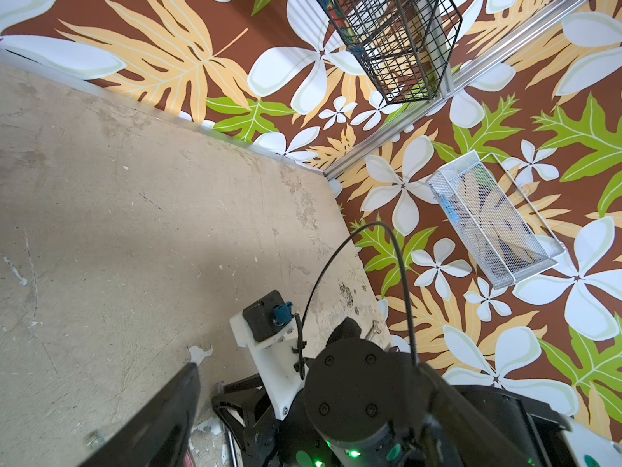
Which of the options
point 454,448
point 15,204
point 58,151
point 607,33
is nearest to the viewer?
point 454,448

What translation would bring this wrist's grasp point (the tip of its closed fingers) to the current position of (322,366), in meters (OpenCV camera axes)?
(0.009, 0.030, 0.072)

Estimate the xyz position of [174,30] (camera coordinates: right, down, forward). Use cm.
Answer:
(-17.9, -24.8, 33.6)

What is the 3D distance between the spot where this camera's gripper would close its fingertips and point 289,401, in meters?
0.155

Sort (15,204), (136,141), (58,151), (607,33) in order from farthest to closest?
(607,33)
(136,141)
(58,151)
(15,204)

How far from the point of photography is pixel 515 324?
24.41 inches

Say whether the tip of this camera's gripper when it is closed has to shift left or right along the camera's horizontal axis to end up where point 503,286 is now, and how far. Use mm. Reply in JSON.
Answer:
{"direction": "right", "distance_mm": 382}

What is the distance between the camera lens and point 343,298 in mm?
604

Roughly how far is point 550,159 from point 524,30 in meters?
0.284

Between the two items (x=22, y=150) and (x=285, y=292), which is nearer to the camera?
(x=22, y=150)

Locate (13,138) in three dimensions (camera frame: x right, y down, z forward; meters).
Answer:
(-0.284, -0.085, 0.243)

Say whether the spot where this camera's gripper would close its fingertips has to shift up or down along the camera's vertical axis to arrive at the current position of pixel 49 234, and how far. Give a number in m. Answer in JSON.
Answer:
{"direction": "up", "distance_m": 0.049}

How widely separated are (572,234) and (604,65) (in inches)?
12.99

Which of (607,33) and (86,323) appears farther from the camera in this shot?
(607,33)

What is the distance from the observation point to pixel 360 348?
169 mm

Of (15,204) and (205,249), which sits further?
(205,249)

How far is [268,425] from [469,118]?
0.768 meters

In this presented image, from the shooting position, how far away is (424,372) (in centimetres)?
9.0

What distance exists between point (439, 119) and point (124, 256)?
2.532 ft

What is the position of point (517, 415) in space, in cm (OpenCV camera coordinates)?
(13.5, 11.1, 17.4)

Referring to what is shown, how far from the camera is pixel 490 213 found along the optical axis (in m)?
0.647

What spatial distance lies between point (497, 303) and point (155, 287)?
72.2cm

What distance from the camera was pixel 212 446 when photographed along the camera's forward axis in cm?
27.1

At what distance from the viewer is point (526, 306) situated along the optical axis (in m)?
0.608

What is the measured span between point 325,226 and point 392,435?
1.806 ft

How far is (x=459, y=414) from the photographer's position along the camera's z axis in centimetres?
7.1

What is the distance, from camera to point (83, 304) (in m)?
0.235
